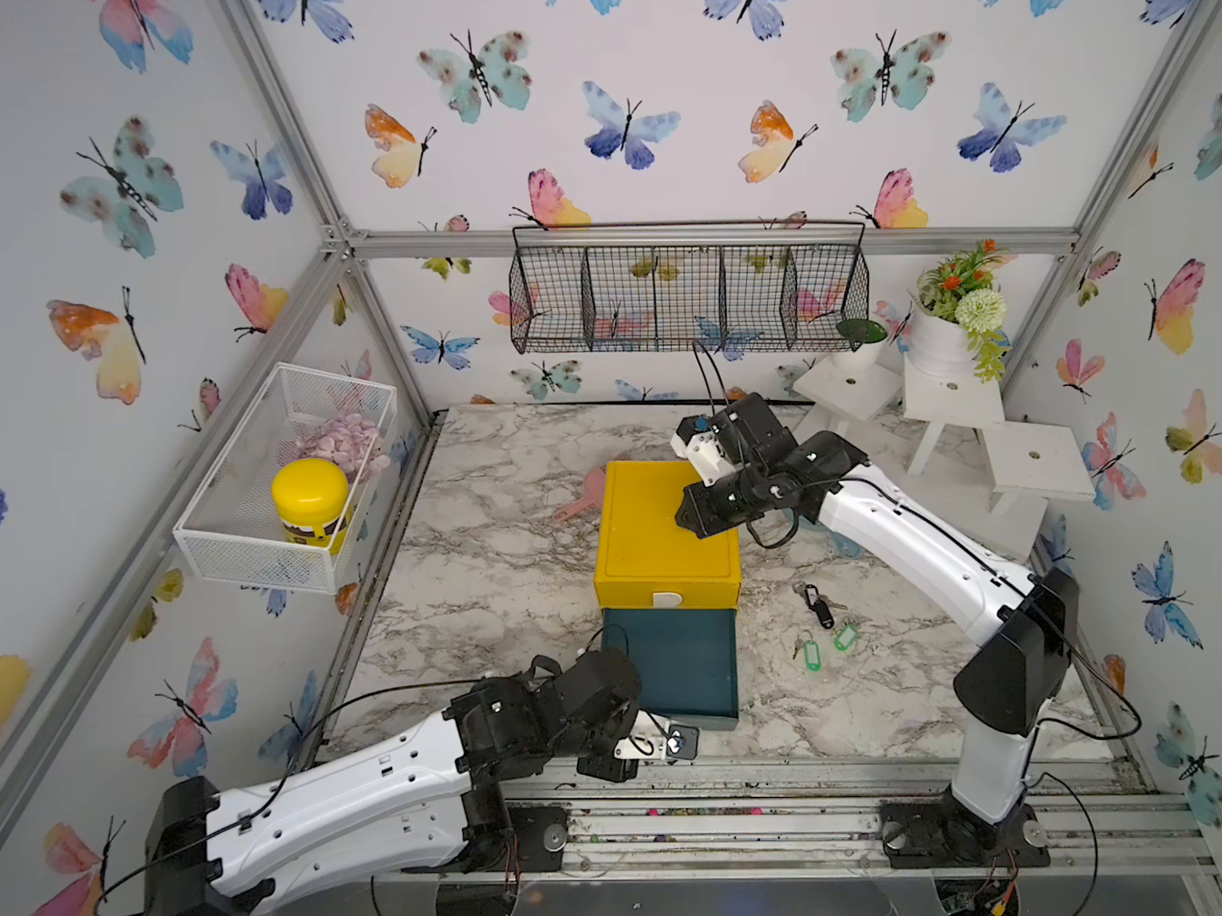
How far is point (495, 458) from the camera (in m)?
1.170
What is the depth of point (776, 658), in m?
0.911
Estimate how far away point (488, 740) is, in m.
0.512
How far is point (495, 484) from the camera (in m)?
1.129
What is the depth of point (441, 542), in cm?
104.5
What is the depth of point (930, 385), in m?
0.961
